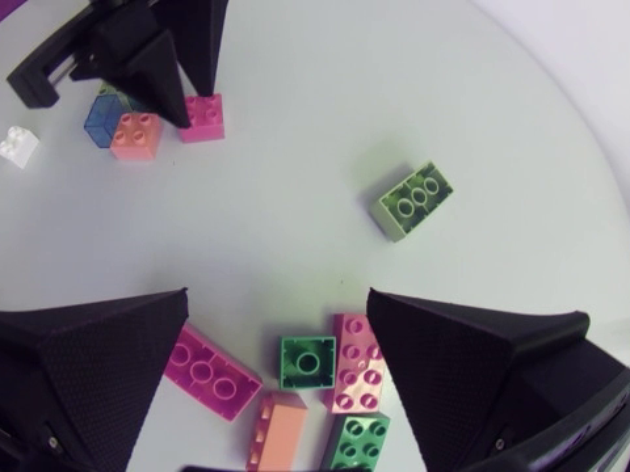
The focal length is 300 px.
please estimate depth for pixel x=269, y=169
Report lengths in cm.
Approximately 20.8 centimetres.
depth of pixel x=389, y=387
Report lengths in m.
Around 0.184 metres.
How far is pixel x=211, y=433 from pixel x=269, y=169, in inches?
Roughly 7.3 inches.
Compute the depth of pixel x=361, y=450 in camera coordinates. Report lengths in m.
It's roughly 0.152 metres from the lens.
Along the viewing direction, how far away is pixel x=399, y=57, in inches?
Close to 10.9 inches.
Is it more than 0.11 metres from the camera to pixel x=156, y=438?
yep
